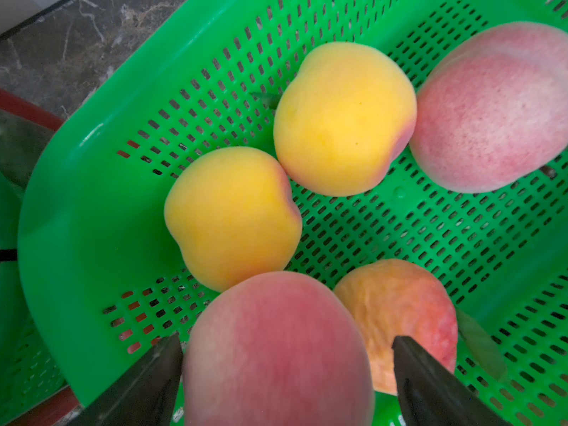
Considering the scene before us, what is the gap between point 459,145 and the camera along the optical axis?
122 mm

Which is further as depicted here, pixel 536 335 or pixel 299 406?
pixel 536 335

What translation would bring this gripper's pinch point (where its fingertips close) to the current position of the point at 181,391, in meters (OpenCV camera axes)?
(-0.050, 0.030, 0.019)

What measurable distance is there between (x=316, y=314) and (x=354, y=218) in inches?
4.37

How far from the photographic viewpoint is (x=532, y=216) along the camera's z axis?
0.171 m

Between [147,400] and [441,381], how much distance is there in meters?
0.088

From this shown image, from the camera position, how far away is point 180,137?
140mm

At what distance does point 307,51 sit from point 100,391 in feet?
0.653

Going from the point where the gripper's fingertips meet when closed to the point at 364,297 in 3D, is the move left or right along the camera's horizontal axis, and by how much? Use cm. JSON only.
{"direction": "right", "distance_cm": 4.1}

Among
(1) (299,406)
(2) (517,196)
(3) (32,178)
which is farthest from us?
(2) (517,196)

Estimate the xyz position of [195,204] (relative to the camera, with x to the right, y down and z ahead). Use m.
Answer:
(-0.045, -0.004, 0.121)

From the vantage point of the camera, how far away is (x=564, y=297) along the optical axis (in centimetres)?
14.6

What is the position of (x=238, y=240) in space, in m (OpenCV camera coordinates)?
(-0.023, 0.013, 0.121)

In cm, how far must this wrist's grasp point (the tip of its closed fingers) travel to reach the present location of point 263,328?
2.0

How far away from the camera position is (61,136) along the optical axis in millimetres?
110

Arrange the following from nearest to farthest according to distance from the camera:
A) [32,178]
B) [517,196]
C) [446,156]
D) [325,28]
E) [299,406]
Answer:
[299,406] < [32,178] < [446,156] < [325,28] < [517,196]

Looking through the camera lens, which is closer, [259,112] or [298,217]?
[298,217]

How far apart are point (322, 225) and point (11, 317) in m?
0.174

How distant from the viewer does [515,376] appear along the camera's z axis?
13.5 centimetres

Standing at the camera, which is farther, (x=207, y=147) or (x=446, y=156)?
(x=207, y=147)

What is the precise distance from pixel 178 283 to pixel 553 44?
0.760 ft

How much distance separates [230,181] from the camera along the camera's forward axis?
12.1cm

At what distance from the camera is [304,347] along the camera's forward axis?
0.078m

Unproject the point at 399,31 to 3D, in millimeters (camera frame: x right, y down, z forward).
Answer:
(92, -136, 189)

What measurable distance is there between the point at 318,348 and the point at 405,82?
0.126 m

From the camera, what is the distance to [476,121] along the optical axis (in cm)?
11.4

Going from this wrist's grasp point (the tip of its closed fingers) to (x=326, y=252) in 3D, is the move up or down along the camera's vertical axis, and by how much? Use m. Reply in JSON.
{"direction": "up", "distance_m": 0.022}
